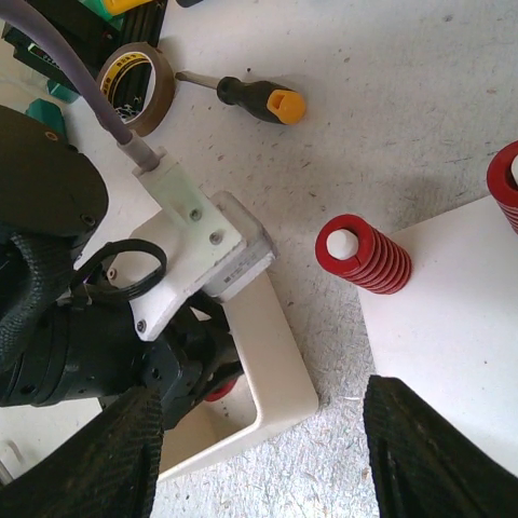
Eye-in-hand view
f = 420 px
According to the wrist camera, the screwdriver sits relative to the claw's center line at 0.04 metres up.
The axial distance from the jaws to the screwdriver is 0.26 metres.
